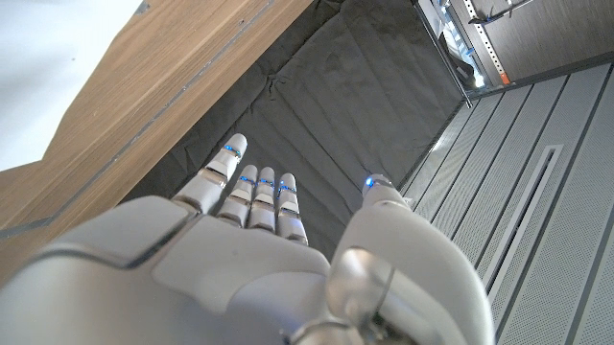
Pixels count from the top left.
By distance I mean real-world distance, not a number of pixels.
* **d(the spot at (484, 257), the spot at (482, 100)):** 166 cm
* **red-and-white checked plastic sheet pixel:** Not in this picture
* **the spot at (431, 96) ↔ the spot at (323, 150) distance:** 66 cm
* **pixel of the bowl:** No bowl visible
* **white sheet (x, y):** (58, 78)
